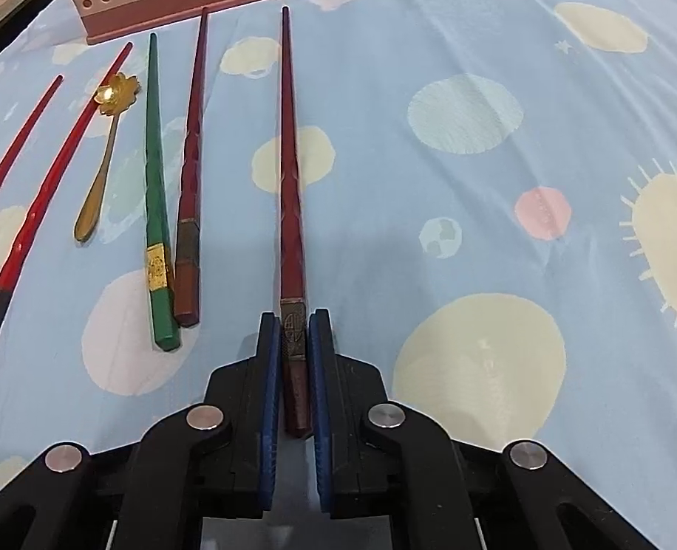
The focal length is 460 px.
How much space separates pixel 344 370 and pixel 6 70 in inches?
16.26

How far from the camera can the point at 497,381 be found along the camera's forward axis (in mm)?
114

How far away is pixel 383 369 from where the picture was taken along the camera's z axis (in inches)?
4.80

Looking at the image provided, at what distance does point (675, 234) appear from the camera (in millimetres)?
123

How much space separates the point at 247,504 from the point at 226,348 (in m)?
0.073

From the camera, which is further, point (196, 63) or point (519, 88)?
point (196, 63)

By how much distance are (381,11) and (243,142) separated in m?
0.117

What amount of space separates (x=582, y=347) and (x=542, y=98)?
10.6 centimetres

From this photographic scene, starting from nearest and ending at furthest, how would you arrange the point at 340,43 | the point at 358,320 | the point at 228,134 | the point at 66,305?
the point at 358,320
the point at 66,305
the point at 228,134
the point at 340,43

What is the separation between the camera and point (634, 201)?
132 millimetres

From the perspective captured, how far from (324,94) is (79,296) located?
0.436 ft

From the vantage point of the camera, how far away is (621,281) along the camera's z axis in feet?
0.393

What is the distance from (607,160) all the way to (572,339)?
72 mm

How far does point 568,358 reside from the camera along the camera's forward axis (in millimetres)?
113

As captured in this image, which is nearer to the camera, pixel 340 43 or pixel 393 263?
pixel 393 263

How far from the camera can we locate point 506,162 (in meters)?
0.151

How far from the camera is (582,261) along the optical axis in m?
0.126

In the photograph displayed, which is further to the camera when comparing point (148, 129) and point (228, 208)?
point (148, 129)

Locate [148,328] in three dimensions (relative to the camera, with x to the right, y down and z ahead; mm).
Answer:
(-62, 19, 142)

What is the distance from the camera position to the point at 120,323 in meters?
0.145

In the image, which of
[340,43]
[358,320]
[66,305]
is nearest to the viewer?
[358,320]

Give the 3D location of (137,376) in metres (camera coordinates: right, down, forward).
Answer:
(-0.062, 0.033, 0.133)

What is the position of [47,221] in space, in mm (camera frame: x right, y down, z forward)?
(-135, -22, 181)
